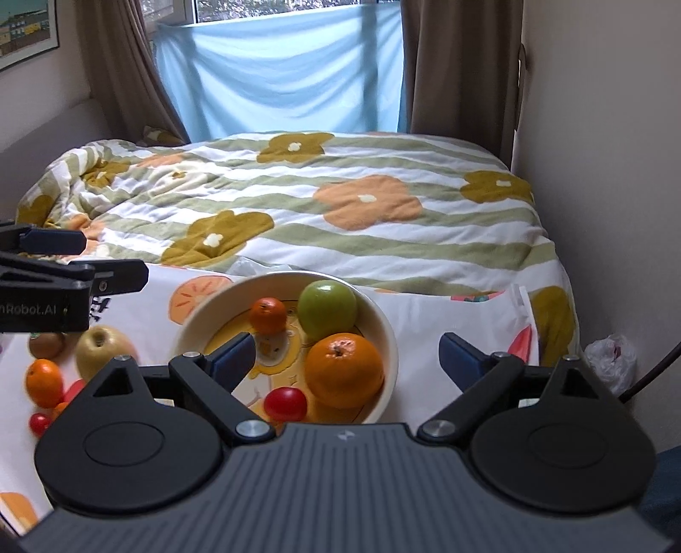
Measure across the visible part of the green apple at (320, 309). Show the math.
Physical span ≈ 5.4 cm
Endpoints: (297, 317), (356, 299)
Span in pixels = √((356 − 297)² + (317 − 299)²) = 62 px
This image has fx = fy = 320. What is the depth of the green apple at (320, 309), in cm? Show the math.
Depth = focal length × physical span / span in pixels = 320 × 5.4 / 62 = 27.9 cm
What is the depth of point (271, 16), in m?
1.114
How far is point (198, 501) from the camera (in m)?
0.035
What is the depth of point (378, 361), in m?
0.223
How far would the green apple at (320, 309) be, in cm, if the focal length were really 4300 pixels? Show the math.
Depth = focal length × physical span / span in pixels = 4300 × 5.4 / 62 = 374.5 cm
